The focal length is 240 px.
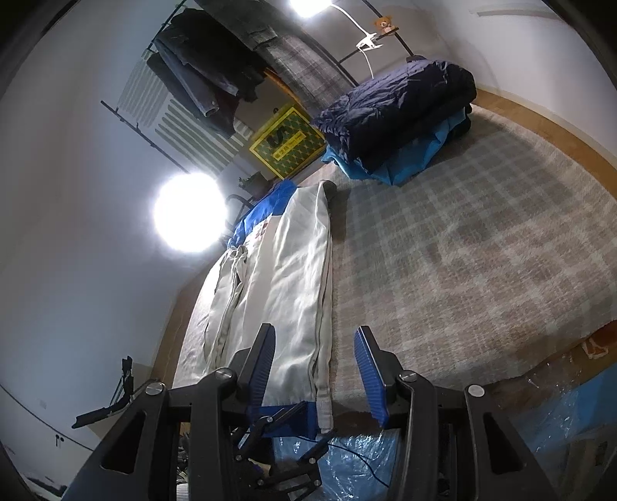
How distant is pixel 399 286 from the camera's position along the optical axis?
0.862ft

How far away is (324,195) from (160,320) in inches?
109.69

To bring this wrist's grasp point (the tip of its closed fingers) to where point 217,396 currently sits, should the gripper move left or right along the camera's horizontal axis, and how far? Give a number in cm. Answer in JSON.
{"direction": "left", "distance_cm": 3.0}

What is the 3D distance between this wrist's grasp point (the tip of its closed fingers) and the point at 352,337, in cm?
15.8

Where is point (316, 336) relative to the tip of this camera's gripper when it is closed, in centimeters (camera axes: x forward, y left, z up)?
(17.9, -0.5, -5.9)

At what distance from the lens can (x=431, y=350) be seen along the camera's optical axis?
198 millimetres

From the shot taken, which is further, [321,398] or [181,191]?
[181,191]

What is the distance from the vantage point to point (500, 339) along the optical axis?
0.153 m

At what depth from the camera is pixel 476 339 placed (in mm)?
170

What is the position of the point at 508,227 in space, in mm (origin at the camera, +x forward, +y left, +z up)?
(189, -214, 41)

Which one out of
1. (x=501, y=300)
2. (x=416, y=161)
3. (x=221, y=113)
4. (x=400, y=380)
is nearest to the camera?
(x=400, y=380)

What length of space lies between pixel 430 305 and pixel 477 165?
8.38 inches

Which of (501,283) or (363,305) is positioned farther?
(363,305)

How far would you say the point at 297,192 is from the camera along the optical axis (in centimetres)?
54.0

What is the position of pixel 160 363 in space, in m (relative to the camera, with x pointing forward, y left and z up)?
(1.947, 1.574, -1.032)

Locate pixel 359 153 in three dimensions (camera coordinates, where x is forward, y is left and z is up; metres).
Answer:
(0.331, -0.073, 0.172)

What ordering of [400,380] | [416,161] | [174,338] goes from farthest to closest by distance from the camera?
[174,338], [416,161], [400,380]

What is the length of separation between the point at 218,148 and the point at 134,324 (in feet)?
7.286

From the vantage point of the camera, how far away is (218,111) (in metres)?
0.847

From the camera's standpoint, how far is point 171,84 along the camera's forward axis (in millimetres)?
714

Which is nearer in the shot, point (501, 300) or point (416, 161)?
point (501, 300)

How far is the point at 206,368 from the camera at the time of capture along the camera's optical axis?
0.481m

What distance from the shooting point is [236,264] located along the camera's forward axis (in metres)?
0.613

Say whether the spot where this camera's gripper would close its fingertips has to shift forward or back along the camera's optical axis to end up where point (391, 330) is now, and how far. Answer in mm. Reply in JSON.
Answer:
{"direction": "forward", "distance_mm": 114}

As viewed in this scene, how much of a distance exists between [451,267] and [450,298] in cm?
3.6

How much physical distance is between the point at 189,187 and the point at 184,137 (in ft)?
1.737

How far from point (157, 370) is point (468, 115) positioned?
284.0cm
